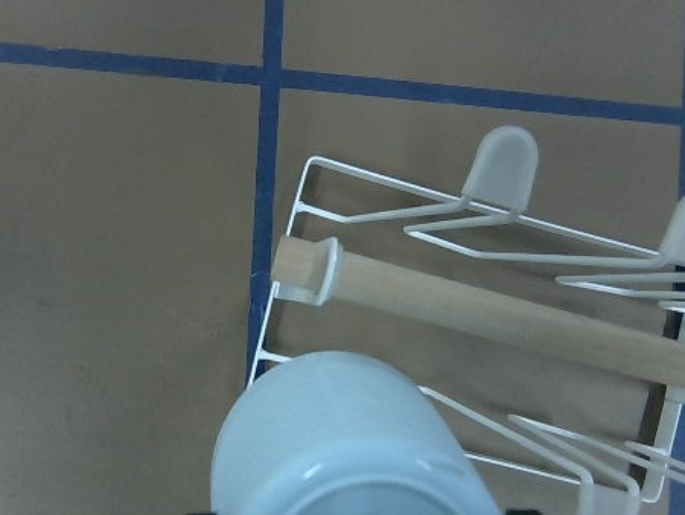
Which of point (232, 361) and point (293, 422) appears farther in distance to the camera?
point (232, 361)

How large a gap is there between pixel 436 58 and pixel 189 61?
0.430 feet

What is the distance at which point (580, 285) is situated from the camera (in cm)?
39.4

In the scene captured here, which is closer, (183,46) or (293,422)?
(293,422)

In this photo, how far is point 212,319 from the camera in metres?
0.362

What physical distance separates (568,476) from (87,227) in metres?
0.287

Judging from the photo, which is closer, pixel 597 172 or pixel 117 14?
pixel 117 14

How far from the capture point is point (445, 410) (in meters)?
0.379

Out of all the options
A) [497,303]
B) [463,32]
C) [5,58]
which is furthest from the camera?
[463,32]

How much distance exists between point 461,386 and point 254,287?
123 millimetres

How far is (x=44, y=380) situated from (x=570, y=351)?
0.258 metres

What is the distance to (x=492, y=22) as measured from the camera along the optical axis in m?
0.396

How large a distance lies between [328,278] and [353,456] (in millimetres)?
69

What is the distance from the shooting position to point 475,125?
391 millimetres

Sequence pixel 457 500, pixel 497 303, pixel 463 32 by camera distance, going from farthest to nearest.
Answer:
pixel 463 32, pixel 497 303, pixel 457 500

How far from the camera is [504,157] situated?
23.6 centimetres

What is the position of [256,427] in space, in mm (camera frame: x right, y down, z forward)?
(-20, 39, 162)

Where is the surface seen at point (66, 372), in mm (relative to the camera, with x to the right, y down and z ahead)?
(-139, 58, 349)

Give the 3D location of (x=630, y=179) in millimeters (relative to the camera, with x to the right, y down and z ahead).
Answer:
(160, -43, 404)

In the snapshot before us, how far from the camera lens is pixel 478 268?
387 millimetres

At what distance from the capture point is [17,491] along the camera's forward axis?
341mm

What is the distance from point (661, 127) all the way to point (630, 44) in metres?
0.049

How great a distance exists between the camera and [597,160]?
401 mm
